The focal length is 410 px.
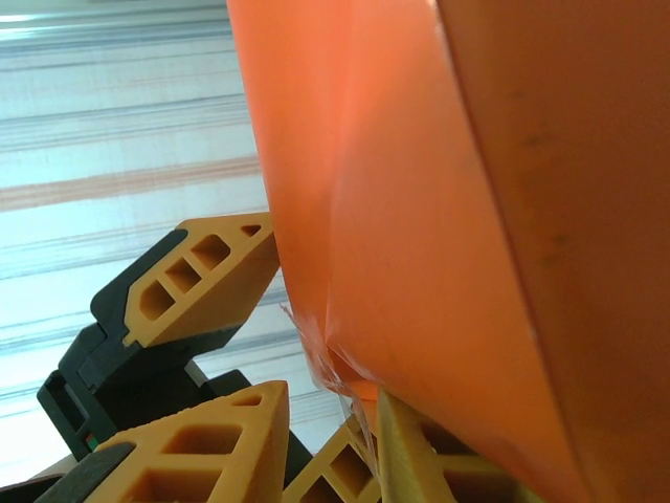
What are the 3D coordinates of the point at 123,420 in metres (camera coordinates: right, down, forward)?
(-0.064, 0.052, 0.124)

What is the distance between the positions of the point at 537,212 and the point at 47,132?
772 mm

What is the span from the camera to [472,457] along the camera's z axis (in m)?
0.06

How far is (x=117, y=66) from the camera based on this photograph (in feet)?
2.13

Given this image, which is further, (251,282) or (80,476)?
(251,282)

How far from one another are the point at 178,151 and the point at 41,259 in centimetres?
26.9

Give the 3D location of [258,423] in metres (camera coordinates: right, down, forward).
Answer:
(-0.013, 0.030, 0.071)

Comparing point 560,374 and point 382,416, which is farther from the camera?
point 382,416

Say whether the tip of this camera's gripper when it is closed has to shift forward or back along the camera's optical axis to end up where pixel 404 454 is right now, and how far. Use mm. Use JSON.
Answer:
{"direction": "back", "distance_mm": 31}

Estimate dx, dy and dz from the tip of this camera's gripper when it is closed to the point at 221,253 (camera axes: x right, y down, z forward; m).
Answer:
(-0.038, -0.033, 0.045)

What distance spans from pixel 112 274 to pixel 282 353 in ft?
1.00

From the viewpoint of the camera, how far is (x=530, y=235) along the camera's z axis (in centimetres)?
3.9

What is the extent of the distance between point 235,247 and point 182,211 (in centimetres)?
58.6

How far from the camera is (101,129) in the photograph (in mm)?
648

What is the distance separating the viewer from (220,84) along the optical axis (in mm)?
680

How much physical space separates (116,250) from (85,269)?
55mm

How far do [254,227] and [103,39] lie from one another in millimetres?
687

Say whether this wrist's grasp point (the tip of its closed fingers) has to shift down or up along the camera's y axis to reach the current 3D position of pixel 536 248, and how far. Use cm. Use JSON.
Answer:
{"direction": "up", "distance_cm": 3.4}

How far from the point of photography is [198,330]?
144mm

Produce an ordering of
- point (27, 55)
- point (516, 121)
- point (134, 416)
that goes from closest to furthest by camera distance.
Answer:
point (516, 121) < point (134, 416) < point (27, 55)

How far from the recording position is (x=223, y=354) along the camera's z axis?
0.69 metres

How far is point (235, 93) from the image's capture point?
0.68 metres

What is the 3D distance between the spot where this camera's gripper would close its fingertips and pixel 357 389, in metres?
0.006

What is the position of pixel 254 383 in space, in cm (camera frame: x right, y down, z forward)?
(-13.2, 22.8, 70.2)

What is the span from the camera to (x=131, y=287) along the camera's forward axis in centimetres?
13.1

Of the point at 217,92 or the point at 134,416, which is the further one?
the point at 217,92

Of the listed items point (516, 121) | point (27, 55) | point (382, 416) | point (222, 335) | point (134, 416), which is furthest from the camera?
point (27, 55)
